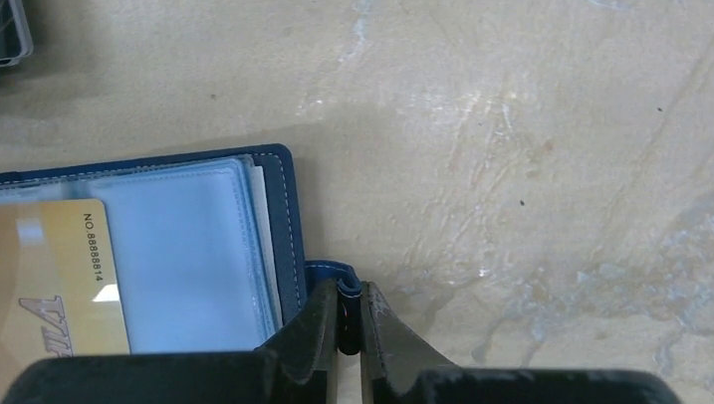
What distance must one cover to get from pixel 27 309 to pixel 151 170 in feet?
0.242

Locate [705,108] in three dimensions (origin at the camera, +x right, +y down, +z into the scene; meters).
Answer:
(0.130, -0.035, 0.161)

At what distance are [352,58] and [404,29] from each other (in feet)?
0.070

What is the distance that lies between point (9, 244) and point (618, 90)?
0.232 meters

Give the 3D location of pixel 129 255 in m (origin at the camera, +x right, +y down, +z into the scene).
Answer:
(-0.084, 0.020, 0.158)

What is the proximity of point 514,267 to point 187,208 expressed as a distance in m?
0.126

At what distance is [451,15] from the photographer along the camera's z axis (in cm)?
15.5

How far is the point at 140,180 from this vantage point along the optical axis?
154 millimetres

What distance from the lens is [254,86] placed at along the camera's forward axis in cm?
15.8

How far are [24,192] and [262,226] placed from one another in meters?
0.087

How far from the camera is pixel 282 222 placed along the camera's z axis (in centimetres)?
15.7

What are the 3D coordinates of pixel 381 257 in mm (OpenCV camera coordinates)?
(10, 22, 167)

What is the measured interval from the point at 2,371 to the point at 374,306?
6.19 inches

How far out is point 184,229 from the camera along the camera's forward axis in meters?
0.157

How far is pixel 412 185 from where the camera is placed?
0.164m

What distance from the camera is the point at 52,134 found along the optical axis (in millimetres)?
159

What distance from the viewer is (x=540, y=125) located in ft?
0.529

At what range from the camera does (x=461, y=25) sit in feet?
0.511
